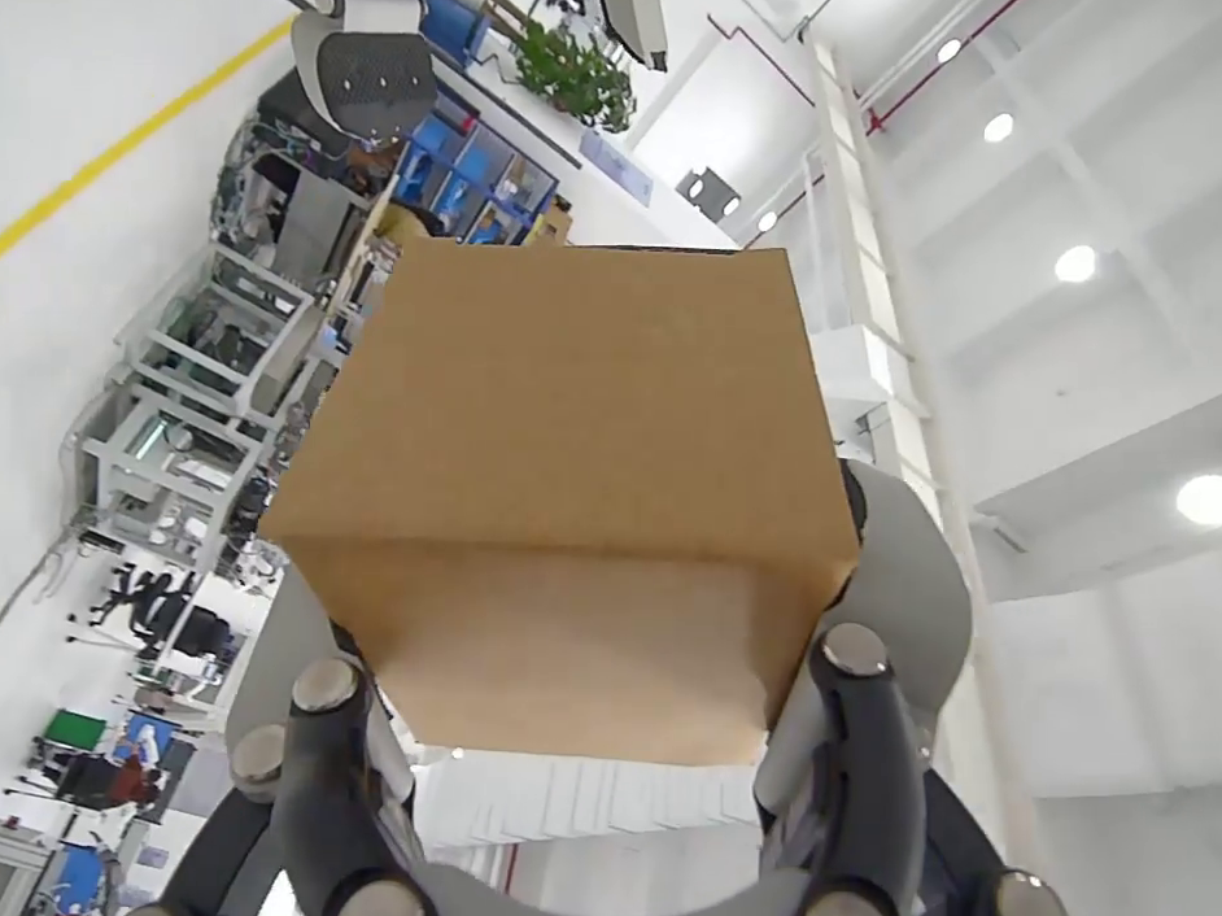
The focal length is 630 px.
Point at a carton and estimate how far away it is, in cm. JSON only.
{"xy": [562, 433], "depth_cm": 9.0}
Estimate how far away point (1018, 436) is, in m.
4.463
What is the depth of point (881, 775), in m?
0.073
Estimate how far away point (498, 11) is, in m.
4.885
